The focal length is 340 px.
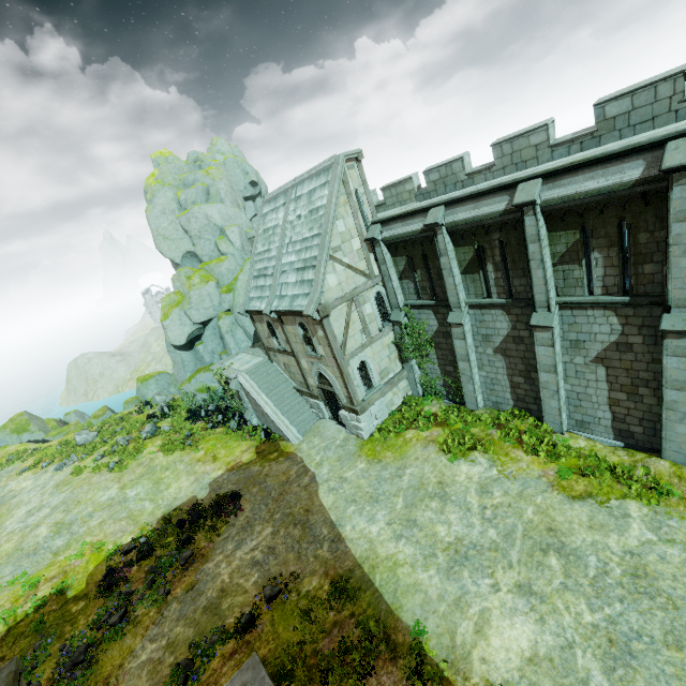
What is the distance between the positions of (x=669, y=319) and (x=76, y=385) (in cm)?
8797

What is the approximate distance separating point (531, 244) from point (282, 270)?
40.0 feet

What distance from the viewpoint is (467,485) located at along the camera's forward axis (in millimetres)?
13406

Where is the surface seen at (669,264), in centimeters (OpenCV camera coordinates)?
(911, -220, 957)

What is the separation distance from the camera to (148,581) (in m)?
14.4

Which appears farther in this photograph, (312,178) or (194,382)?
(194,382)

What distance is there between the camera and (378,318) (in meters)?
18.5

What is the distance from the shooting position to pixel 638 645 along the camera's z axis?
7.78 m

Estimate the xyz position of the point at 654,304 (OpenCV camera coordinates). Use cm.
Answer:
(955, -117, 1052)

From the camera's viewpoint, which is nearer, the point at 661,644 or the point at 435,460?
the point at 661,644

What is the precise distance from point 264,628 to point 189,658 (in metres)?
2.53

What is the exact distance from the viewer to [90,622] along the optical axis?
13648 mm

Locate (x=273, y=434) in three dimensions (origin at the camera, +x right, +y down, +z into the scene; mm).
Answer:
(-4393, 5824, 21797)

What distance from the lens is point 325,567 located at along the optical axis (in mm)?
12578

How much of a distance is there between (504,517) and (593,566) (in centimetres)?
265

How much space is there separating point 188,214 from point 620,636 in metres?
32.3

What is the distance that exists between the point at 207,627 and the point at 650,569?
1370 centimetres

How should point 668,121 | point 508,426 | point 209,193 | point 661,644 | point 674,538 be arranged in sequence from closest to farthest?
point 661,644 → point 674,538 → point 668,121 → point 508,426 → point 209,193

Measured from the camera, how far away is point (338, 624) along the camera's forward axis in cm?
1063

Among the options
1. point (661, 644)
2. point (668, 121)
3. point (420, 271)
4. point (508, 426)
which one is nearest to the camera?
point (661, 644)

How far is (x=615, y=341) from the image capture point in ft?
38.5

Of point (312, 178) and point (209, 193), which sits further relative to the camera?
point (209, 193)

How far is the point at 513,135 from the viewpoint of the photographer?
561 inches
